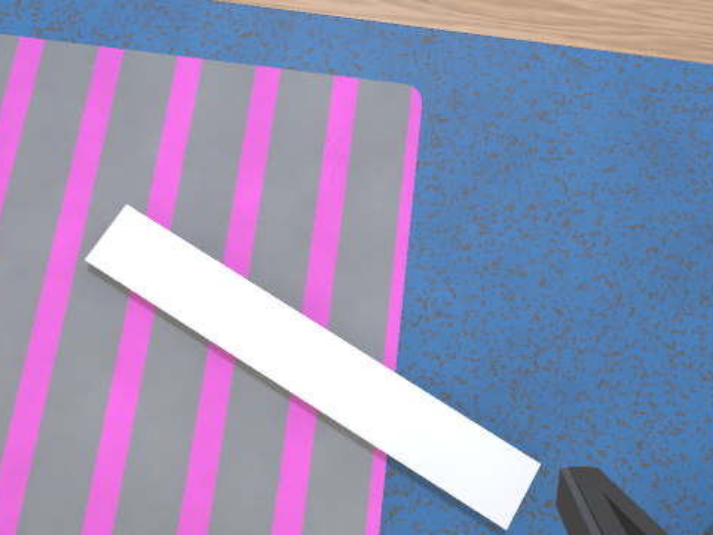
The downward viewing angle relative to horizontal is 77 degrees.
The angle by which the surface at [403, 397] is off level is 0 degrees.
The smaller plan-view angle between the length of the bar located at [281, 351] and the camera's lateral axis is 32 degrees.
